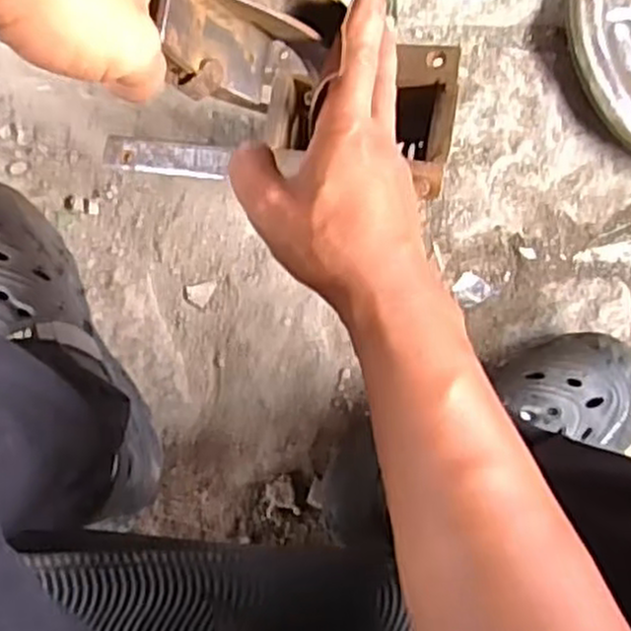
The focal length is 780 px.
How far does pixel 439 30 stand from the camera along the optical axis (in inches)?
26.65

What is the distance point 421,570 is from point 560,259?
0.44 meters

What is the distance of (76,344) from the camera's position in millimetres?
549

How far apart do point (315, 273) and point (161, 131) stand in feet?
1.17

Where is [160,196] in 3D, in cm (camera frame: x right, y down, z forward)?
(-12.9, -10.0, 64.2)

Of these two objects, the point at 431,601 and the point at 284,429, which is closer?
the point at 431,601

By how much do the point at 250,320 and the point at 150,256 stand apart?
0.321ft

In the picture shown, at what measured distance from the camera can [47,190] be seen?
62.8 cm

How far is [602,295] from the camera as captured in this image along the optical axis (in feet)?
2.29

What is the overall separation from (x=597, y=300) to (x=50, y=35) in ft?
1.84

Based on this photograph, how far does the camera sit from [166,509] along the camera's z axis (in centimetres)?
64.5

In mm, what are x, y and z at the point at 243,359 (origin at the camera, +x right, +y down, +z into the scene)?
(-60, 34, 648)

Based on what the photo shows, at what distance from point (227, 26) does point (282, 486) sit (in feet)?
1.36

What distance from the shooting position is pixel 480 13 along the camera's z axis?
677mm

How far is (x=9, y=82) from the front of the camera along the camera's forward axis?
2.054ft

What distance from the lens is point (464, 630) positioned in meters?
0.31

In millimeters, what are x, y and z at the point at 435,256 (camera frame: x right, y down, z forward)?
(105, -53, 683)

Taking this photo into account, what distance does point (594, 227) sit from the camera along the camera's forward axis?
27.97 inches

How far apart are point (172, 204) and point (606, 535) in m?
0.41
